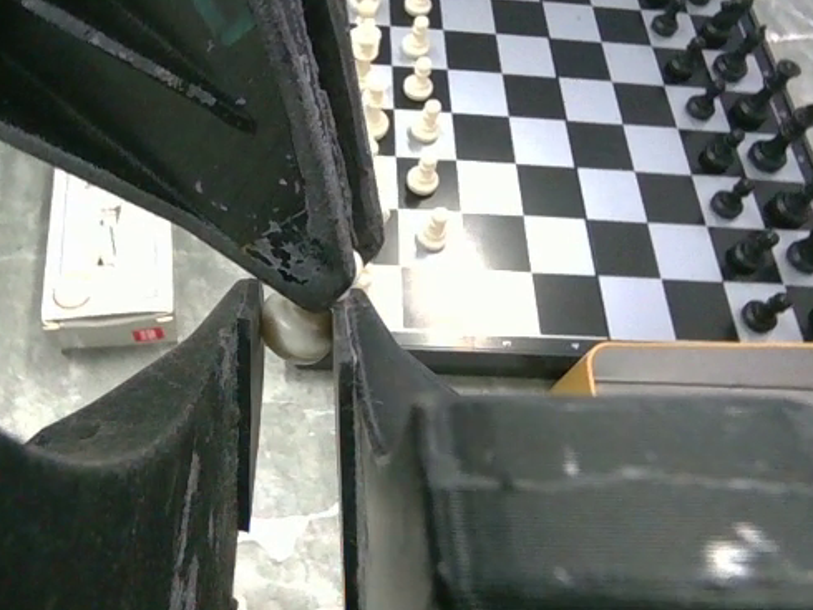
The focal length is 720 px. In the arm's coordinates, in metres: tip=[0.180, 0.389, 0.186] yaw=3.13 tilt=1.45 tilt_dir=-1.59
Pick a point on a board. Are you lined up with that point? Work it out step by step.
Board: pixel (578, 262)
Where the gripper would land if lowered vertically: (302, 304)
Gap right in the picture: about 0.140 m
Gap up in the picture: about 0.105 m
Picture right, in the arm's axes = (cos(yaw), sin(yaw)) = (cos(3.13), sin(3.13)) = (-1.000, 0.012)
Picture up, in the arm's axes = (-sin(yaw), cos(yaw)) = (-0.012, -1.000)
Move = gap right * picture right + gap up * picture up = 0.140 * (-1.000, 0.012) + 0.105 * (-0.012, -1.000) = (-0.141, -0.103) m
New position = tip + move = (0.180, 0.389) + (-0.141, -0.103) = (0.039, 0.286) m
Distance to move = sqrt((-0.141)^2 + (-0.103)^2) = 0.175 m
Lined up (within 0.02 m)? 0.175 >= 0.02, so no
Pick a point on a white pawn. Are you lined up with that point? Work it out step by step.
White pawn: pixel (417, 83)
Where the gripper would land if lowered vertically: (302, 304)
Gap right in the picture: about 0.065 m
Gap up in the picture: about 0.205 m
Picture right, in the arm's axes = (cos(yaw), sin(yaw)) = (cos(3.13), sin(3.13)) = (-1.000, 0.012)
Picture up, in the arm's axes = (-sin(yaw), cos(yaw)) = (-0.012, -1.000)
Move = gap right * picture right + gap up * picture up = 0.065 * (-1.000, 0.012) + 0.205 * (-0.012, -1.000) = (-0.067, -0.204) m
New position = tip + move = (0.180, 0.389) + (-0.067, -0.204) = (0.113, 0.185) m
Distance to move = sqrt((-0.067)^2 + (-0.204)^2) = 0.215 m
Lined up (within 0.02 m)? 0.215 >= 0.02, so no
